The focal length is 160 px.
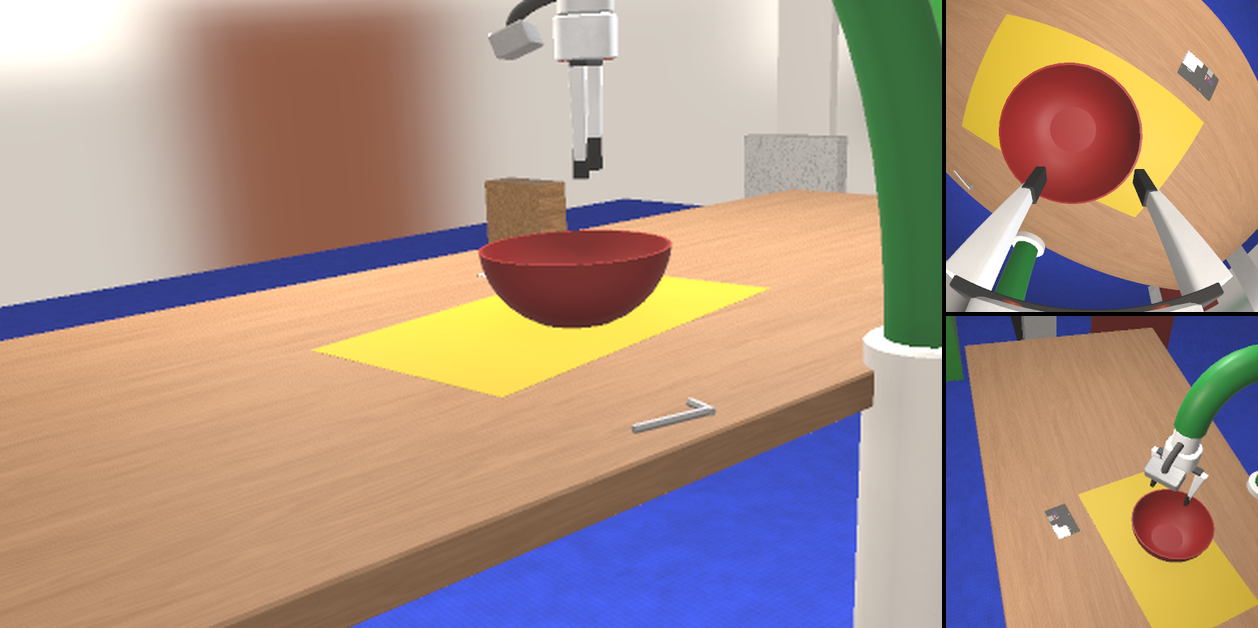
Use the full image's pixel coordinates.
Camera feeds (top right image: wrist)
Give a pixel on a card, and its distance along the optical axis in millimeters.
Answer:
(1198, 76), 223 millimeters

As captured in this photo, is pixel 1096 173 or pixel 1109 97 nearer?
pixel 1109 97

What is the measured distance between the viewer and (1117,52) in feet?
0.69

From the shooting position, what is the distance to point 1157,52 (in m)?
0.21

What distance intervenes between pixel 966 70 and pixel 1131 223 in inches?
18.47

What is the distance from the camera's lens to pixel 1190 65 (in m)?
0.22

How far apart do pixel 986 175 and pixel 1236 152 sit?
0.56 m

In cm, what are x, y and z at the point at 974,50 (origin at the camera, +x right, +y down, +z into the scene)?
(-23.2, -20.0, 18.0)

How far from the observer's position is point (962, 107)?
0.709 feet

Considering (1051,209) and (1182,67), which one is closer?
(1182,67)

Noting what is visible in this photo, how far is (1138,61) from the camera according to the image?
216 mm

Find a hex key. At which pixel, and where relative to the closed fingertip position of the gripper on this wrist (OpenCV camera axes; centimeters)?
(963, 181), offset (-31.4, 4.5, 14.0)

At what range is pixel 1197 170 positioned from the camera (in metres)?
0.29

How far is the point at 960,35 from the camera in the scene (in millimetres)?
159

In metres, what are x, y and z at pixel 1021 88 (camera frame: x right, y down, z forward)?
(-0.098, -0.083, 0.165)

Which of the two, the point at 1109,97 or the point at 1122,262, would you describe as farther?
the point at 1122,262

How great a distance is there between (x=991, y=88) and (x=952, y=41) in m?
0.18

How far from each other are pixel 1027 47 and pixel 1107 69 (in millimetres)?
137

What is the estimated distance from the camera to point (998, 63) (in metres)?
0.20

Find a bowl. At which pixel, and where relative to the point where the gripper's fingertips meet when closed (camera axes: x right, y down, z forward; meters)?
(1071, 132), offset (-0.038, -0.054, 0.118)
